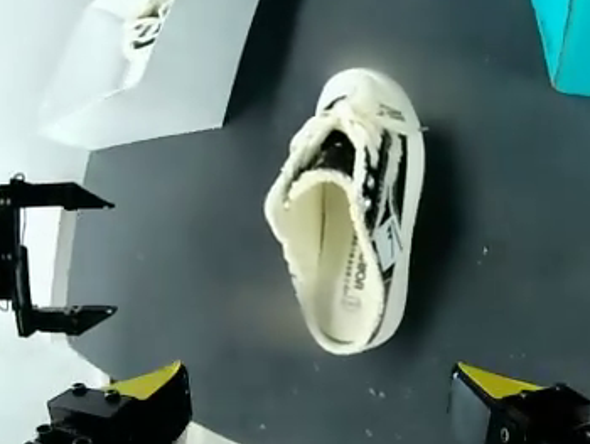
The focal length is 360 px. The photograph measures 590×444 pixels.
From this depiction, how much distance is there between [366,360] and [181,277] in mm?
258

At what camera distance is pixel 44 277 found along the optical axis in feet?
3.187

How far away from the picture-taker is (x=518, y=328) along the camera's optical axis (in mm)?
245

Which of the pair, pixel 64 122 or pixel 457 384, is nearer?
pixel 457 384

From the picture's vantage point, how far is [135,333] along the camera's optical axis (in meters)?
0.474

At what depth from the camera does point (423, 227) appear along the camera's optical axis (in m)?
0.303

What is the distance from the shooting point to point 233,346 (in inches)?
15.01

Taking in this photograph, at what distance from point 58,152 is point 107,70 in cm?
68.0

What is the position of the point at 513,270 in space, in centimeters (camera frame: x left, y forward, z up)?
(-18.2, 25.6, -3.9)

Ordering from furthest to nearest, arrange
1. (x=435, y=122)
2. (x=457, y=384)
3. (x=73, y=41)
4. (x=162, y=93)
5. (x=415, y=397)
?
1. (x=73, y=41)
2. (x=162, y=93)
3. (x=435, y=122)
4. (x=415, y=397)
5. (x=457, y=384)

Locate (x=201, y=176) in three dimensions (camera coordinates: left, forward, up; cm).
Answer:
(12.2, 45.2, 6.0)

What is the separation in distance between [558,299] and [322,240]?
21.1cm

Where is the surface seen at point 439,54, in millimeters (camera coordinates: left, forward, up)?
(-146, 322, 178)

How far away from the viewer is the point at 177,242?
1.485 ft

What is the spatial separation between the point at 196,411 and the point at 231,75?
44.3 cm

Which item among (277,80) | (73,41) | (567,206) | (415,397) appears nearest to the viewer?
(567,206)

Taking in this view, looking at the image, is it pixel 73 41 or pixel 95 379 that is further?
pixel 95 379

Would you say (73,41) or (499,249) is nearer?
(499,249)

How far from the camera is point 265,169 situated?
15.80 inches

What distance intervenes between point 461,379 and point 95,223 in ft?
2.107

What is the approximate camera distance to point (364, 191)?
0.241 m

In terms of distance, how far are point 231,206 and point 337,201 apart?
6.34 inches

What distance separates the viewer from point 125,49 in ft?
1.721
